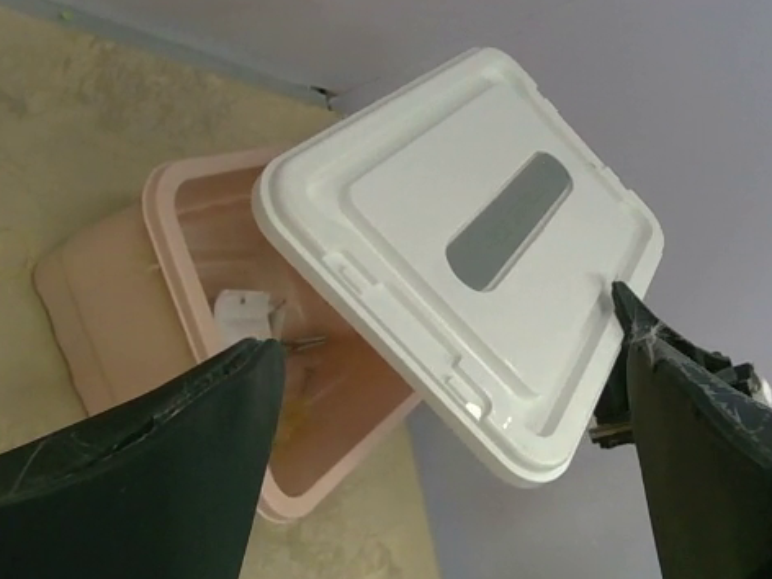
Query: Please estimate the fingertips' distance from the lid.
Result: approx. 244 millimeters
